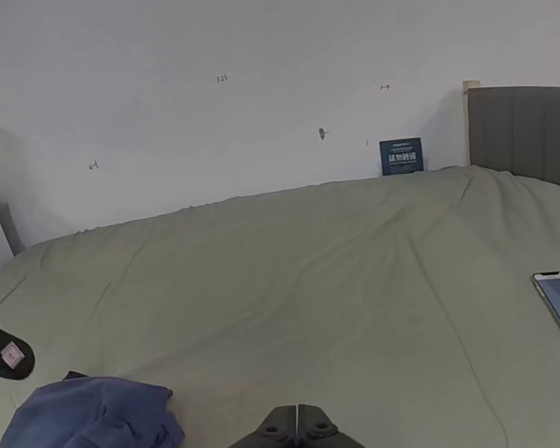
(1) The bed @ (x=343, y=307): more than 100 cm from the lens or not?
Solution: Nope
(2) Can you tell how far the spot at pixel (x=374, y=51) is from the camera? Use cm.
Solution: Around 115.2 cm
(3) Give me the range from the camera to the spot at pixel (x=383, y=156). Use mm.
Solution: Around 1283 mm
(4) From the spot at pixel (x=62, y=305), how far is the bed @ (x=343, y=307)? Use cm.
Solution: Around 61.3 cm
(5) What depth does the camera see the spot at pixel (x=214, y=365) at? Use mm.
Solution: Around 388 mm
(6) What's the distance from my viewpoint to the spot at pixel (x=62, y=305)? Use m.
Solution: Around 0.628 m
